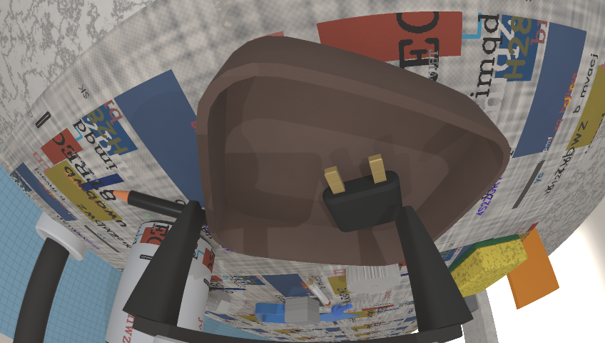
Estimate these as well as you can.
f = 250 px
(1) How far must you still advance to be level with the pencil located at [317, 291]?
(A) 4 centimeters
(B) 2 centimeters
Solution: (B) 2 centimeters
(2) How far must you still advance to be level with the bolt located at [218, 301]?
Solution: 1 centimeter.
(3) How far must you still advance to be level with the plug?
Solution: 1 centimeter.
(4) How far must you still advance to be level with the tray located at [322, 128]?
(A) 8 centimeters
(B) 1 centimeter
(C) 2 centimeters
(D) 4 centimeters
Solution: (C) 2 centimeters
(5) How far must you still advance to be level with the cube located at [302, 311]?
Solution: 1 centimeter.
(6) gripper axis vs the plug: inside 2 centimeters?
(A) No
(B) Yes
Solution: (A) No
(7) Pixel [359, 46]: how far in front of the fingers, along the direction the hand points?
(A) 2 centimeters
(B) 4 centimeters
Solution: (A) 2 centimeters
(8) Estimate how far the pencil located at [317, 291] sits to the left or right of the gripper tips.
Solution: 2 centimeters to the right.
